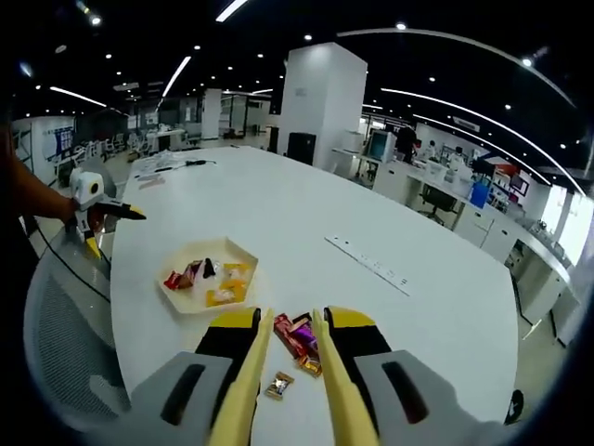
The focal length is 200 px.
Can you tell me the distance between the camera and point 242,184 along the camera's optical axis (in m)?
0.878

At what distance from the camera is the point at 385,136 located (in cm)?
204.9

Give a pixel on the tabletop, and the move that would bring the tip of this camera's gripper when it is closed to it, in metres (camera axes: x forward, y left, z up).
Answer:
(371, 223), offset (0.558, -0.275, 0.057)

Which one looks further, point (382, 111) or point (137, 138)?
point (382, 111)

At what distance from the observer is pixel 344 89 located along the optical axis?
8.487ft

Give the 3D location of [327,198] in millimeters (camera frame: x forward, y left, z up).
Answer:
(848, -145, 112)

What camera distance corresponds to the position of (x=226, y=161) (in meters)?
1.262

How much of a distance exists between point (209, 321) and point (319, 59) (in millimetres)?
3446

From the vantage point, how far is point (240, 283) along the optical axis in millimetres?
341

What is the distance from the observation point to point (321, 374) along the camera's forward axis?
228 millimetres

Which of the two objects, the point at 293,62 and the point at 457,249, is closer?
the point at 457,249

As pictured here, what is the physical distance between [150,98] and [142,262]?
23.944ft

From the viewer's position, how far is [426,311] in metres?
0.339

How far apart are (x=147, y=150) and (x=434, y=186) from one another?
250.62 inches

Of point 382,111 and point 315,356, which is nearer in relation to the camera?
point 315,356

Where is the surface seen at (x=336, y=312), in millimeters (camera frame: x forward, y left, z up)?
(94, -22, -46)

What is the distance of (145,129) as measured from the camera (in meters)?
4.504

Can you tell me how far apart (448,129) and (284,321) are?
7442 mm
